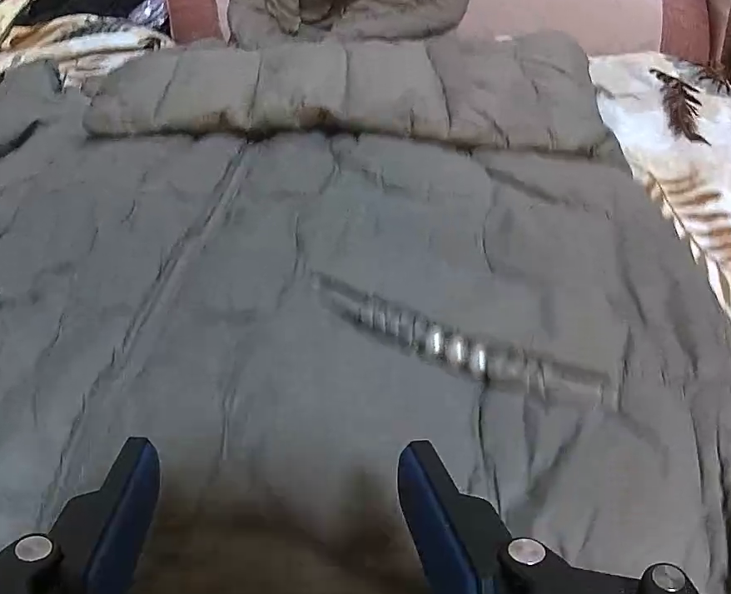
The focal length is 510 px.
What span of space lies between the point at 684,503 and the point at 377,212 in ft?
0.653

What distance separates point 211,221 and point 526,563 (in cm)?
23.8

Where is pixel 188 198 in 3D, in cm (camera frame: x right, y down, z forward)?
(-10.3, -5.9, 28.5)

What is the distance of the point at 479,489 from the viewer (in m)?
0.156

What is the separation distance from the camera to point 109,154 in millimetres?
330

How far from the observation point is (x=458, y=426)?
0.174 metres

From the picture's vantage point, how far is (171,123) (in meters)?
0.337

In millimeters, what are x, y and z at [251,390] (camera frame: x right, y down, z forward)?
(-41, 34, 182)

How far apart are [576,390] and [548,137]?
0.200 metres

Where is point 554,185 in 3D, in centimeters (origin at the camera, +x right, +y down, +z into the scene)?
(11.1, -6.4, 28.0)

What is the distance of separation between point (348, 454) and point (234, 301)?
0.089m

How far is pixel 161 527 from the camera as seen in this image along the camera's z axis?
0.464 feet

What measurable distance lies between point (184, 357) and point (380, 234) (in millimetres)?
114

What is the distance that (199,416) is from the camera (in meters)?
0.172

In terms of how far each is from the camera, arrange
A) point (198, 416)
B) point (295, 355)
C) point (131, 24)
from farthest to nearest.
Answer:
point (131, 24) > point (295, 355) > point (198, 416)

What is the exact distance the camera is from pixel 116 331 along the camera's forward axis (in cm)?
20.4

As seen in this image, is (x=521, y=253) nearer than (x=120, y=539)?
No

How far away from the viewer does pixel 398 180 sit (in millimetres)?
288

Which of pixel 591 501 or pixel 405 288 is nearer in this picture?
pixel 591 501

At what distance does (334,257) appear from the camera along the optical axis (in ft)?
0.792

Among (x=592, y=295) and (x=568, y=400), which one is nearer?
(x=568, y=400)

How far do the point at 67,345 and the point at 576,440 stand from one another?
211 mm

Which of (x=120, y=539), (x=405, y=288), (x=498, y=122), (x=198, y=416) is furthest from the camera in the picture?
(x=498, y=122)
